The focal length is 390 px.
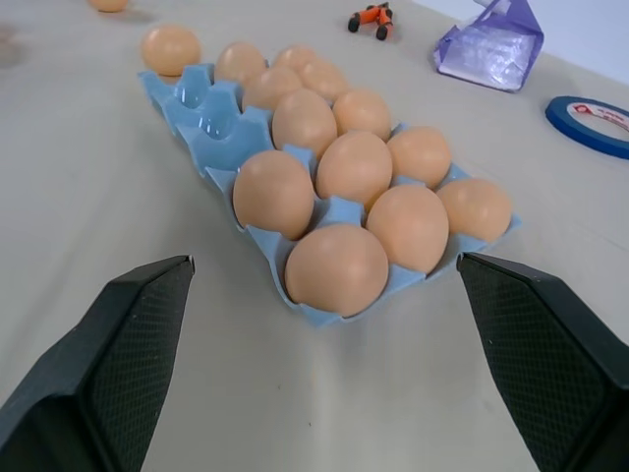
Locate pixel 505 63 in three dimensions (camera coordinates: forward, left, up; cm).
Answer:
(34.4, -17.7, 15.1)

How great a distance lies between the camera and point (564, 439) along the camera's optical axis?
0.062 metres

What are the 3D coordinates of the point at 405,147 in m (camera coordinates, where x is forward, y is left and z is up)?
(0.183, -0.046, 0.040)

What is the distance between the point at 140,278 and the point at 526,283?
73 millimetres

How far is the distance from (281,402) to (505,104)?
0.325 m

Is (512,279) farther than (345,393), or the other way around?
(345,393)

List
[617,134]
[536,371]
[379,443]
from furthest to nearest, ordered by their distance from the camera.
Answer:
[617,134] → [379,443] → [536,371]

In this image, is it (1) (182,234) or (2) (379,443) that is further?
(1) (182,234)

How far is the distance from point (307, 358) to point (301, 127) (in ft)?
0.341

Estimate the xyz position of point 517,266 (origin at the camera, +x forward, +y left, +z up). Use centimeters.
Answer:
(8.3, -4.5, -0.7)

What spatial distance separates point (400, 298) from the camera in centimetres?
16.6

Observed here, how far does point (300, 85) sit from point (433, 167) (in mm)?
83

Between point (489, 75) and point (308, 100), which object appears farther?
point (489, 75)

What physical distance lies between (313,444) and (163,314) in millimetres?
70

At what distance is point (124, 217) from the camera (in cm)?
17.4

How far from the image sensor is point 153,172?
199 mm

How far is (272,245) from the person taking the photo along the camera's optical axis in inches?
5.52

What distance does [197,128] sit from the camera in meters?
0.184

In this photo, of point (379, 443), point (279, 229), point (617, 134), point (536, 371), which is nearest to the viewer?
point (536, 371)

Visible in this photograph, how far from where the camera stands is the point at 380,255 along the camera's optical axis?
13.2 centimetres

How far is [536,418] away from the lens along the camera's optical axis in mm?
69

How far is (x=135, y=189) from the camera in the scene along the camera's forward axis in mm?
188

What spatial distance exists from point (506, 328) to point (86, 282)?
143mm
